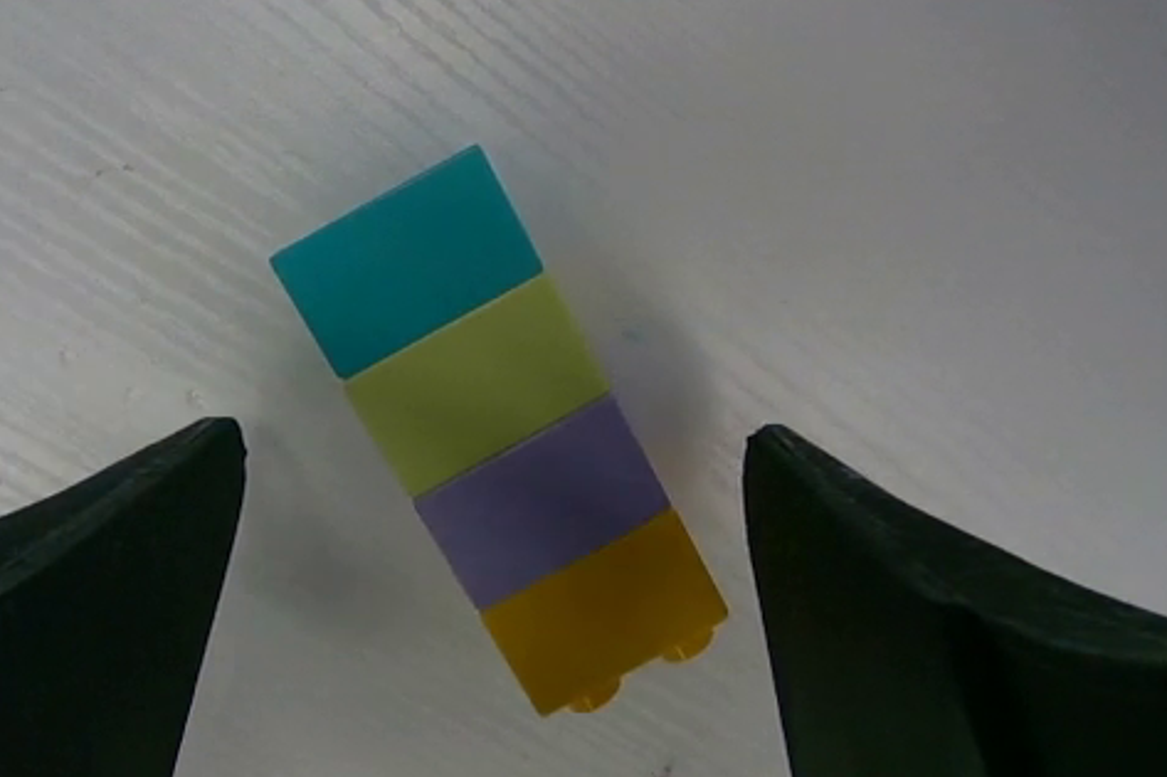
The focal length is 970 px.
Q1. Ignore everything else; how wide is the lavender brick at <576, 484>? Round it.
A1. 2 centimetres

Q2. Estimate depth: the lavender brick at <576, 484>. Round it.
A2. 13 centimetres

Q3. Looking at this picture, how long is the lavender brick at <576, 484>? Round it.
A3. 3 centimetres

